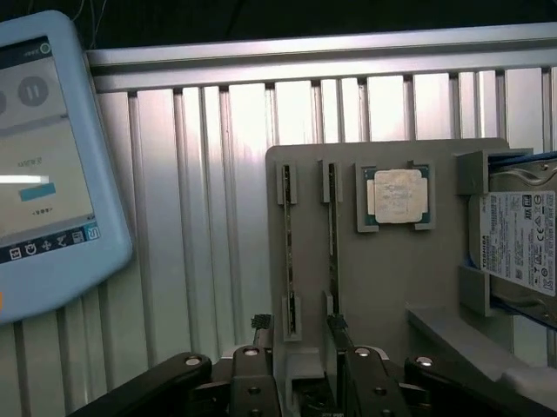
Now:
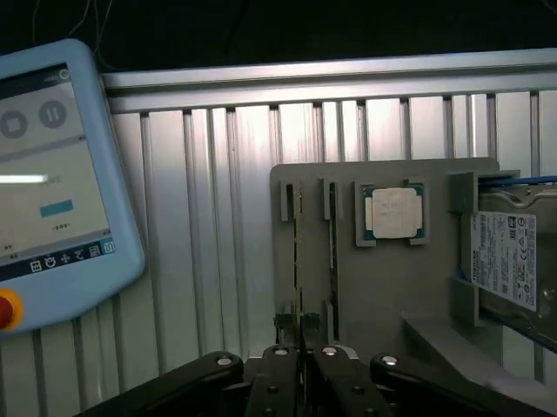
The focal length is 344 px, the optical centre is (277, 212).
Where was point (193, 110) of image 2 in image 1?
[184, 89]
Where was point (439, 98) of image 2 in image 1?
[445, 75]
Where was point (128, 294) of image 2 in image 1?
[115, 284]
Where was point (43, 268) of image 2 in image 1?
[23, 255]
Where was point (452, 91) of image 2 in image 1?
[459, 68]
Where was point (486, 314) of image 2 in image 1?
[497, 304]
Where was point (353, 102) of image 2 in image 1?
[354, 79]
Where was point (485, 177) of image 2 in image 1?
[495, 156]
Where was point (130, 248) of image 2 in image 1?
[115, 233]
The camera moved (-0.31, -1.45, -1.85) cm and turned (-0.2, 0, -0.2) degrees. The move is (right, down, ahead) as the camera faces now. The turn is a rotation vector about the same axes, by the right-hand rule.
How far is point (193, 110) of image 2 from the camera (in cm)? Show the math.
Match in image 1: (184, 89)
Lens distortion: small
Without the rotation = (184, 89) rotated by (0.2, 0, 0.2) degrees = (184, 87)
Disparity in y = 87 - 110 = -23 px
Pixels from centre = 87 - 212 = -125 px
Depth = (focal length × move down - pixels from centre × move ahead) / disparity = (344 × (-1.45) - (-125) × (-1.85)) / (-23) = (-498.8 - 231.25) / (-23) = -730.05 / (-23) = 31.7 cm
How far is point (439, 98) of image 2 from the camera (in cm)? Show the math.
Match in image 1: (445, 75)
Lens distortion: small
Without the rotation = (445, 75) rotated by (0.2, 0, 0.2) degrees = (446, 74)
Disparity in y = 74 - 98 = -24 px
Pixels from centre = 74 - 212 = -138 px
Depth = (focal length × move down - pixels from centre × move ahead) / disparity = (344 × (-1.45) - (-138) × (-1.85)) / (-24) = (-498.8 - 255.3) / (-24) = -754.1 / (-24) = 31.4 cm
